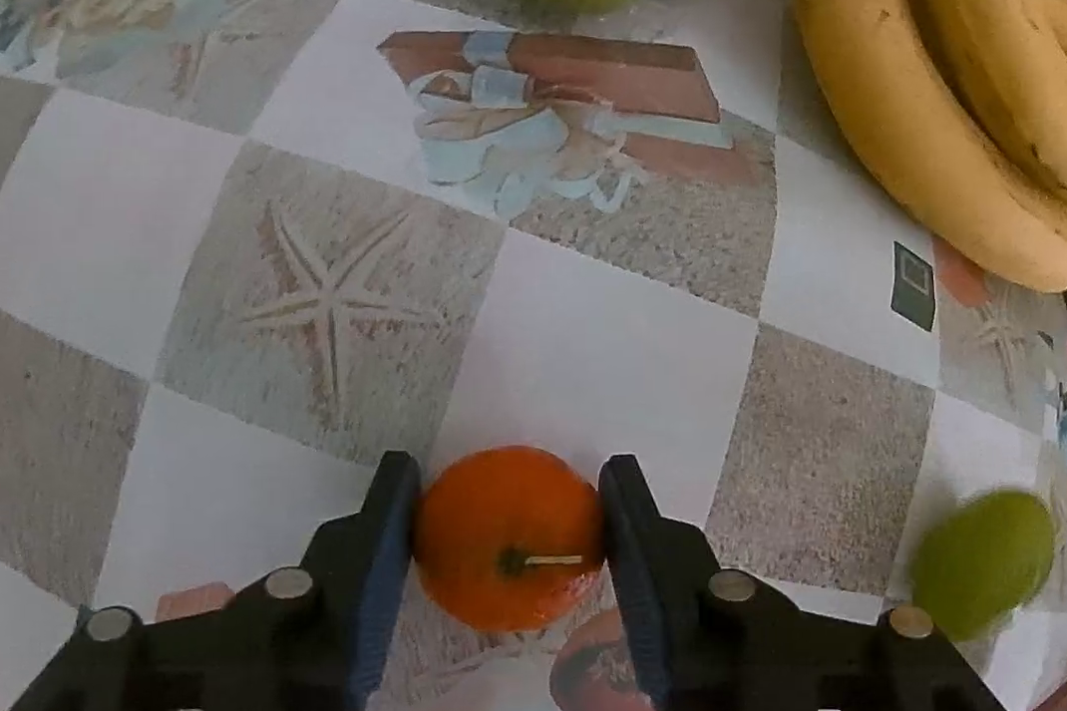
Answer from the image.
<question>Determine the physical width of the orange. Report lengths in inches.</question>
<answer>1.3 inches</answer>
<question>Based on this photo, what's the distance between the orange at pixel (508, 537) and the table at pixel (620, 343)? Report lengths in inches.</question>
<answer>2.0 inches</answer>
<question>Depth to the orange, please. Report lengths in inches.</question>
<answer>3.7 inches</answer>
